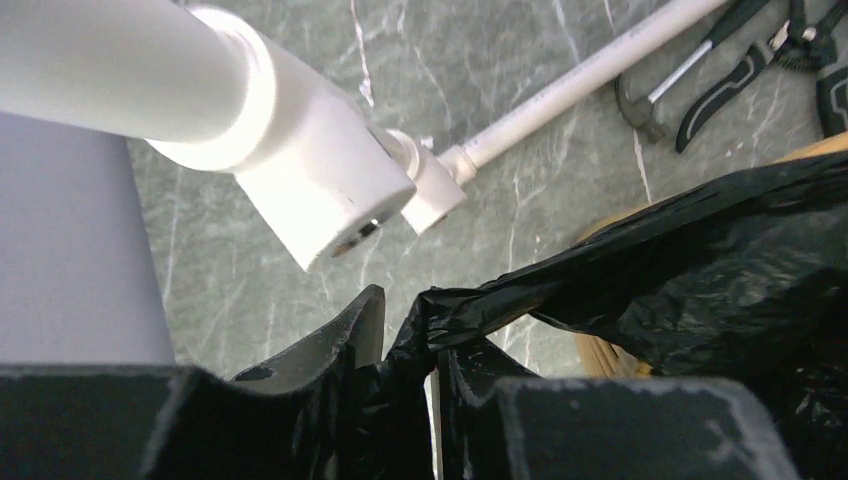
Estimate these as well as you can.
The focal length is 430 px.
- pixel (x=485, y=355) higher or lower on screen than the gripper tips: lower
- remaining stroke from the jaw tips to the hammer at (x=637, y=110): 24 cm
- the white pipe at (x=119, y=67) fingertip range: 10 cm
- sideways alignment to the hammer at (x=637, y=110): 19 cm right
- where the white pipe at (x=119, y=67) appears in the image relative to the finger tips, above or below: above
